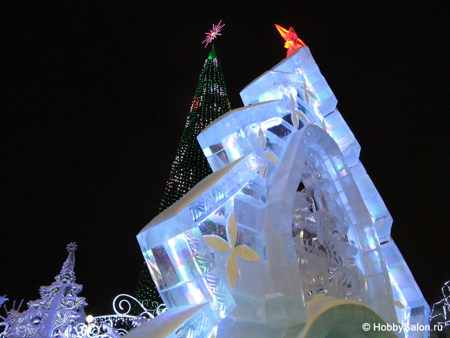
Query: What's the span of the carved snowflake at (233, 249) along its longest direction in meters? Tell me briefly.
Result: It's 0.55 meters long.
